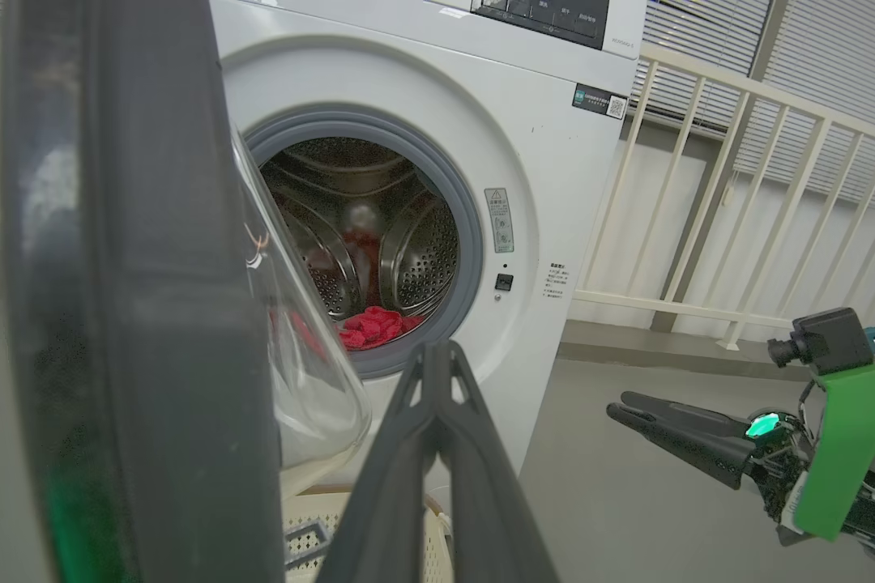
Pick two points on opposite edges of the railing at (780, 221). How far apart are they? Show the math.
Physical size ~ 91.9 cm
Edges: (747, 326), (818, 104)
Size in the image = sqrt((818 - 747)**2 + (326 - 104)**2) = 233 px
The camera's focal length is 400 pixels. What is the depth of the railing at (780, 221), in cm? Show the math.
Distance from the camera = focal length * physical size / size in the image = 400 * 91.9 / 233 = 157.8 cm
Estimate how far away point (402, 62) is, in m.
0.408
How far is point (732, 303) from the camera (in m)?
1.599
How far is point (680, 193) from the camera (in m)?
1.457
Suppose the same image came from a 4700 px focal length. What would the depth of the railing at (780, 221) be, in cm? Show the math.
Distance from the camera = focal length * physical size / size in the image = 4700 * 91.9 / 233 = 1853.8 cm
